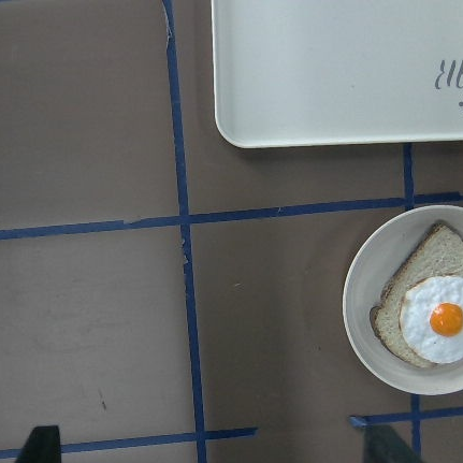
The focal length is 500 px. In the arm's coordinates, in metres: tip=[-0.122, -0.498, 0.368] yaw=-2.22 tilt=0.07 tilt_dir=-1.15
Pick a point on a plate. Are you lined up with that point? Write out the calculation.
Plate: pixel (364, 333)
Going straight down, the gripper lands at: (172, 296)
Offset right in the image ≈ 0.202 m
Offset up in the image ≈ -0.043 m
Image right, in the arm's axes = (cos(yaw), sin(yaw)) = (cos(-2.22), sin(-2.22)) = (-0.605, -0.797)
Image up, in the arm's axes = (-sin(yaw), cos(yaw)) = (0.797, -0.605)
Move = offset right × image right + offset up × image up = 0.202 × (-0.605, -0.797) + (-0.043) × (0.797, -0.605) = (-0.156, -0.135) m
Target = tip + move = (-0.122, -0.498) + (-0.156, -0.135) = (-0.278, -0.633) m
Length of the move = √((-0.156)² + (-0.135)²) = 0.206 m
Lined up (within 0.02 m)? 0.206 ≥ 0.02, so no
